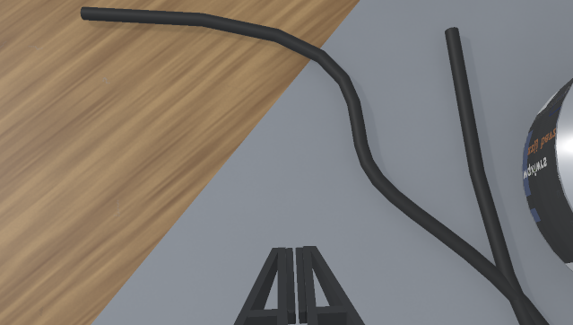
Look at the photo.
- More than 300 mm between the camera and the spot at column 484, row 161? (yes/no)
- No.
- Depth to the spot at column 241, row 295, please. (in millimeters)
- 175 mm.
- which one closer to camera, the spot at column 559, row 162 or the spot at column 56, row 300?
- The spot at column 559, row 162.
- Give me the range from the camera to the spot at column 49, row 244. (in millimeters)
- 184 mm.
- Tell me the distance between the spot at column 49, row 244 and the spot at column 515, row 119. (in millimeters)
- 174 mm.
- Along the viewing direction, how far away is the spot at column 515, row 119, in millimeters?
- 185 mm.
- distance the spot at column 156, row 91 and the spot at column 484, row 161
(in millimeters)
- 125 mm.
